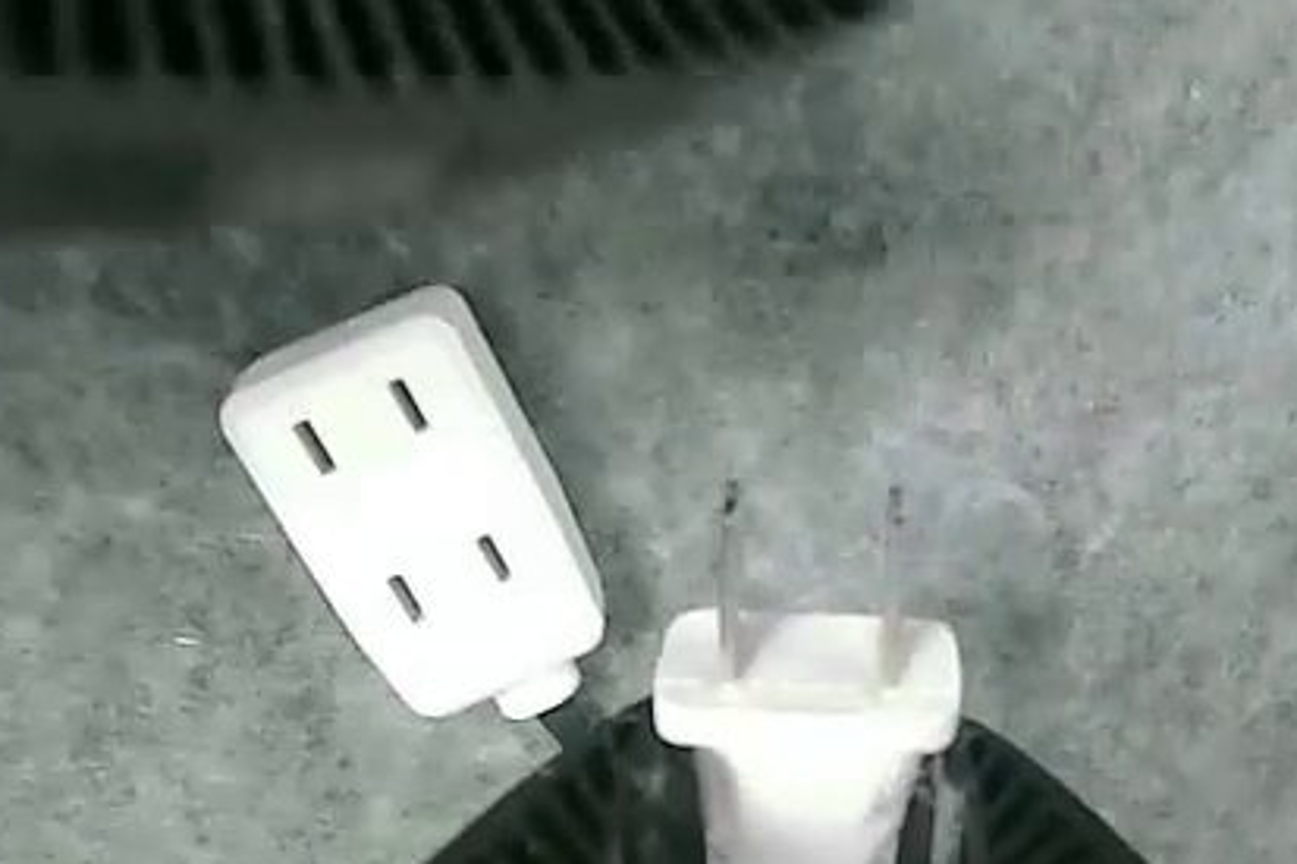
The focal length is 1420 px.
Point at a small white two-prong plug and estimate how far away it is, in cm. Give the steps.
Position in the image: (811, 717)
Opposite edges: (654, 715), (898, 816)
Apparent span = √((898 − 654)² + (816 − 715)²) = 264 px
Physical span ≈ 2.3 cm
Depth = focal length × physical span ÷ apparent span = 1420 × 2.3 ÷ 264 = 12.4 cm
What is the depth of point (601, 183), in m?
0.192
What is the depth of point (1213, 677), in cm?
22.9
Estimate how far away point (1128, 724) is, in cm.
22.9
